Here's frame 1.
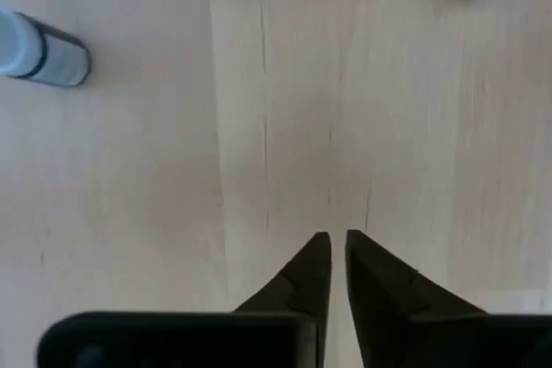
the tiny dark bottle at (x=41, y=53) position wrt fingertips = Left 0.089 meters, up 0.059 meters and forward 0.007 meters.
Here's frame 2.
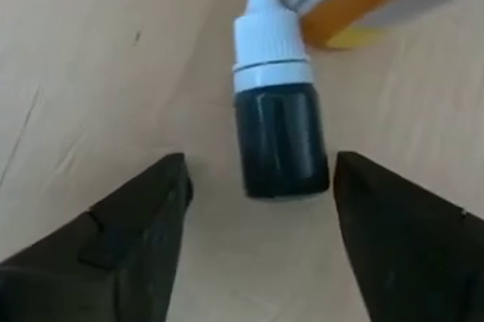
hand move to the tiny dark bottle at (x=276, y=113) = Right 0.001 meters, up 0.021 meters and back 0.011 meters.
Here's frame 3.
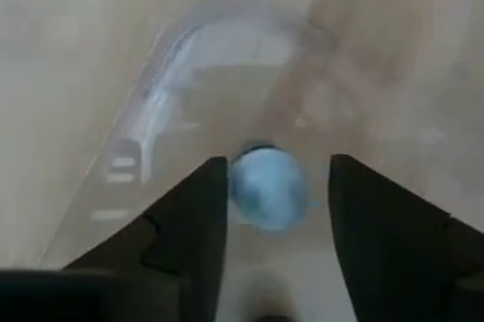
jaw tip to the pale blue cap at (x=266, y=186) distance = 0.007 meters.
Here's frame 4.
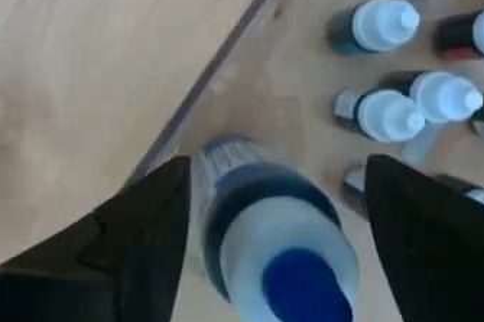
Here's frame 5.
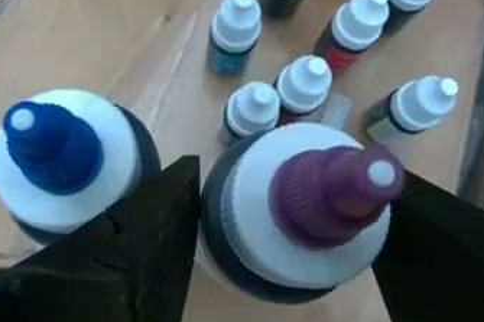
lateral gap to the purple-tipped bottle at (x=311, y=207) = Right 0.003 meters.
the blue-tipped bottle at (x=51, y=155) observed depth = 0.077 meters.
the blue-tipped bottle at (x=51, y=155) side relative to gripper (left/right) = Left.
